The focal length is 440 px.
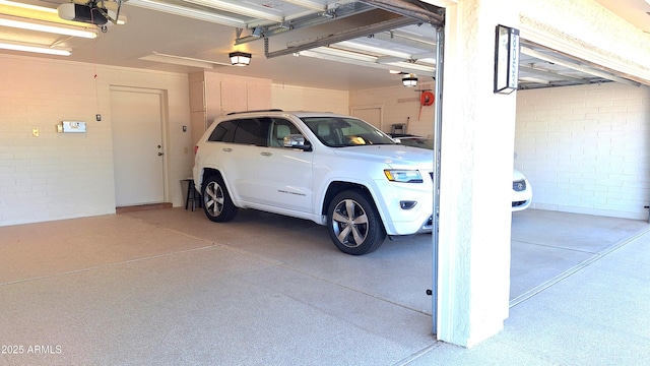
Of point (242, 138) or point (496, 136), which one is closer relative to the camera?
point (496, 136)

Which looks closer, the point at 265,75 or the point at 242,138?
the point at 242,138

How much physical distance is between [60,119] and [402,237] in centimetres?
615

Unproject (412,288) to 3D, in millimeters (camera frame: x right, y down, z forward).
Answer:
(841, 1006, 4164)

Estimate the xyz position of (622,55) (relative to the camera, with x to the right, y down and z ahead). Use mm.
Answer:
(3397, -1458, 4977)

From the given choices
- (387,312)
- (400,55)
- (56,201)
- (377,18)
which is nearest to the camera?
(387,312)

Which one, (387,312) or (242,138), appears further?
(242,138)

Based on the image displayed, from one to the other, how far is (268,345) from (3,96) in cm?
662

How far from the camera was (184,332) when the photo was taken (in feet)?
10.5

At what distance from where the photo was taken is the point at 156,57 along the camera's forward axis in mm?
7160

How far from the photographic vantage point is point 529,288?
412 centimetres

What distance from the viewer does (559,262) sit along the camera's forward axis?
4.91 m

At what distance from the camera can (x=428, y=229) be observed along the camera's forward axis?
4.93 m

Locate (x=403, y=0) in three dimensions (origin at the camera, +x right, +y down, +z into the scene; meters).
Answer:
(0.50, -1.16, 2.78)

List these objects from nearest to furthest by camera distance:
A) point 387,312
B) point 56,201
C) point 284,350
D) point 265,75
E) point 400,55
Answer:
point 284,350 → point 387,312 → point 400,55 → point 56,201 → point 265,75

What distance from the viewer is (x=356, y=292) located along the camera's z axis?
404 cm

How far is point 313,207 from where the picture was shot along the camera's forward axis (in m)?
5.57

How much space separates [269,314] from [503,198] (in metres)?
2.01

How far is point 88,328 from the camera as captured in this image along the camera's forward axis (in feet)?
10.6

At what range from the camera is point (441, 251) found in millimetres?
3051

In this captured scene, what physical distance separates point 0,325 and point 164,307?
1.16 m

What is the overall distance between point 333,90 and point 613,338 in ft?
31.0

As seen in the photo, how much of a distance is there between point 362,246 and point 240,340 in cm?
230
